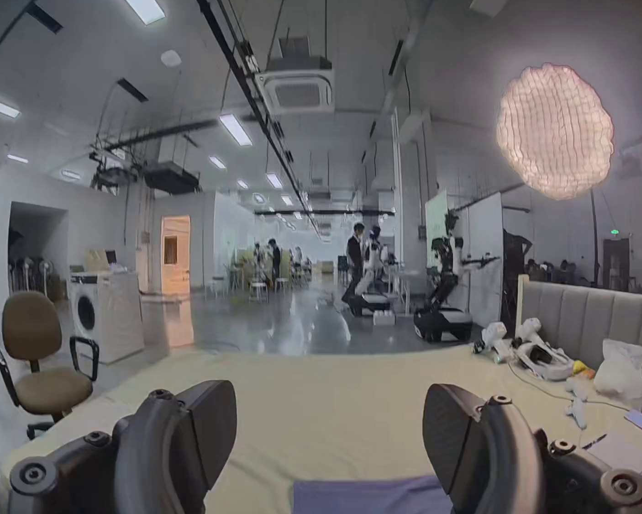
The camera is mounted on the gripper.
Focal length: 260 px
**Question:** For this image, determine the depth of the point at <372, 211>. Answer in a sentence.
**Answer:** It's roughly 7.89 m from the lens.

**Question:** Depth estimate for the point at <445, 167>, please. Answer in a sentence.
**Answer:** The camera is 7.31 m from the point at <445, 167>.

**Question:** Who is nearer to the camera, the point at <357, 164> or the point at <358, 333>? Answer in a sentence.
**Answer:** I'd say the point at <358, 333>.

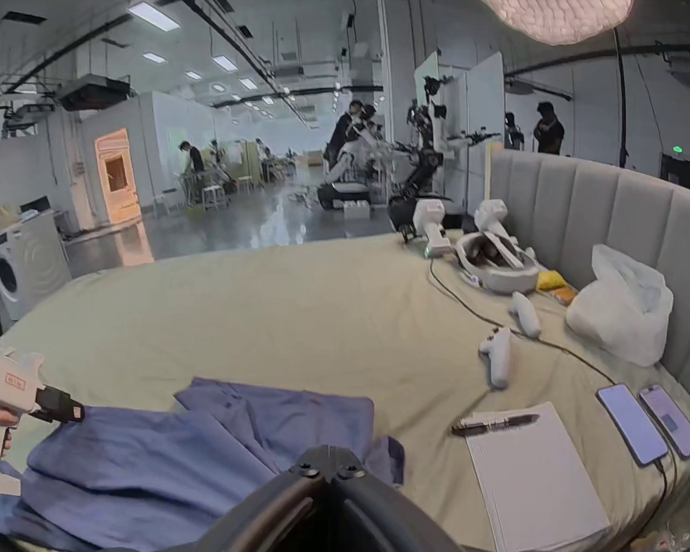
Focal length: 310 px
**Question:** For this image, determine the depth of the point at <316, 230>. Answer in a sentence.
**Answer:** It's roughly 3.28 m from the lens.

**Question:** Depth estimate for the point at <545, 177>, please. Answer in a sentence.
**Answer:** The camera is 0.78 m from the point at <545, 177>.

**Question:** Who is nearer to the camera, the point at <575, 265> or the point at <415, 442>? Answer in a sentence.
**Answer:** I'd say the point at <415, 442>.

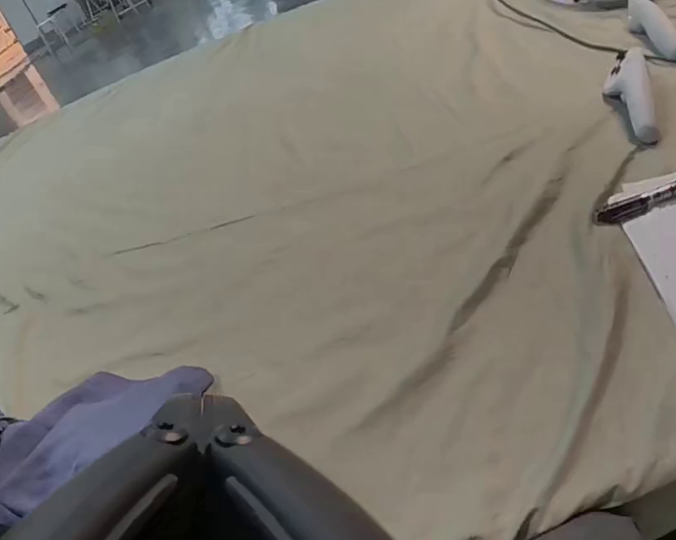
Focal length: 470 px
**Question:** For this image, determine the depth of the point at <575, 403>. Answer in a sentence.
**Answer:** It's roughly 0.29 m from the lens.

**Question:** Depth estimate for the point at <132, 301>, please. Answer in a sentence.
**Answer:** The camera is 0.47 m from the point at <132, 301>.

**Question:** Who is nearer to the camera, the point at <77, 123> or the point at <498, 86>? Answer in a sentence.
**Answer:** I'd say the point at <498, 86>.

